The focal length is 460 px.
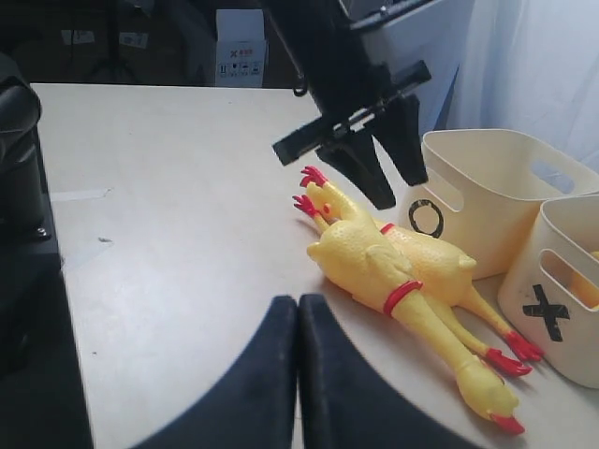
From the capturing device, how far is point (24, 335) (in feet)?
1.402

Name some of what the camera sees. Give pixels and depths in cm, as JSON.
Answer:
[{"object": "small white box", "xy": [241, 46], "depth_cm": 180.2}]

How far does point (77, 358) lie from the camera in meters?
0.418

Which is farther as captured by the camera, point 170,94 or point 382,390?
point 170,94

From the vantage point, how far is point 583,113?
83.8 centimetres

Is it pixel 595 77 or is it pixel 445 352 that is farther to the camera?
pixel 595 77

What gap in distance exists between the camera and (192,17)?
182.7cm

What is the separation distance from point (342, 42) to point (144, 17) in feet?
5.881

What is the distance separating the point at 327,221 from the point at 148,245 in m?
0.252

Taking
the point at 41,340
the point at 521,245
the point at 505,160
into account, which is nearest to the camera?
the point at 41,340

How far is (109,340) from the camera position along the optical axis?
0.437 meters

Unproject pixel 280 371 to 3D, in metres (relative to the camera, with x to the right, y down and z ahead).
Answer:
(-0.003, 0.029, 0.081)

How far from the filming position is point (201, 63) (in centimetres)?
185.4

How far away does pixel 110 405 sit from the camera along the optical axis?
386 millimetres

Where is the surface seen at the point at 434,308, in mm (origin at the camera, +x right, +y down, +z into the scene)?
(157, 119, 533)

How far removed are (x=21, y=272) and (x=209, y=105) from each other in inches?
21.15

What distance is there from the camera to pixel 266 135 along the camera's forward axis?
2.862 feet

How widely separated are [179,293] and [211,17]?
144.1 cm
